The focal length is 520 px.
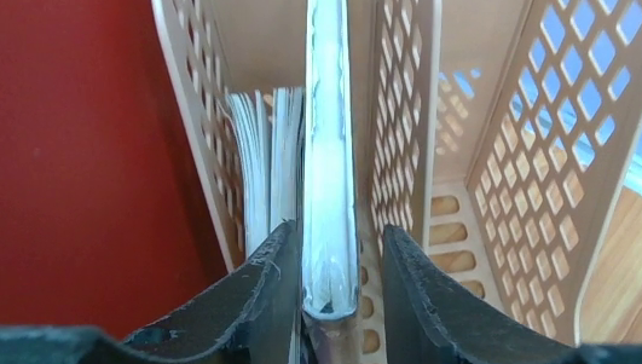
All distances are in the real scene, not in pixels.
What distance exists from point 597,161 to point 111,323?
0.196m

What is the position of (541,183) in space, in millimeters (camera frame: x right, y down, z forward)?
(120, 1, 278)

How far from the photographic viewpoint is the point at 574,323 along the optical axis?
0.849ft

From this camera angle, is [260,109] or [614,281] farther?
[614,281]

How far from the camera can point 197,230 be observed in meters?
0.237

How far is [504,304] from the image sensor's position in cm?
35.6

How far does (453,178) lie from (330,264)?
10.82 inches

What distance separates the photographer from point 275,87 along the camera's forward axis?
0.973 ft

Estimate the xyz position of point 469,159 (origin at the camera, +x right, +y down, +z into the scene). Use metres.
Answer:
(0.110, -0.017, 0.381)

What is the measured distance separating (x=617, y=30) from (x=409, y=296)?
0.521 ft

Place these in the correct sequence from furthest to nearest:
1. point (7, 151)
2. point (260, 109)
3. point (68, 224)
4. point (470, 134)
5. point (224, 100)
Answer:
1. point (470, 134)
2. point (224, 100)
3. point (260, 109)
4. point (68, 224)
5. point (7, 151)

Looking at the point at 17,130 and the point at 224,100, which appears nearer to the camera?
the point at 17,130

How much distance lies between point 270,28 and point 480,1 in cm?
10.7

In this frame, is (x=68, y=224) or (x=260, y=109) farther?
(x=260, y=109)

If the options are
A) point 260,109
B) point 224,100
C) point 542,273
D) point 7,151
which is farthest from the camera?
point 542,273

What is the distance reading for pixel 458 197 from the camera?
1.333 ft

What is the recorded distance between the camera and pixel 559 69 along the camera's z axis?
0.241m

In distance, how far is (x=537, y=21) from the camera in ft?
0.835

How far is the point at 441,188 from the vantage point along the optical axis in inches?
16.17

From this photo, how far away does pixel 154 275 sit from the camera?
7.27 inches

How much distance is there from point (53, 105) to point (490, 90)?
0.260 m

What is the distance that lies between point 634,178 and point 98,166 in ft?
1.480

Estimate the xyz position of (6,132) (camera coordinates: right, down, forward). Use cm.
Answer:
(-6.0, -1.0, 10.3)
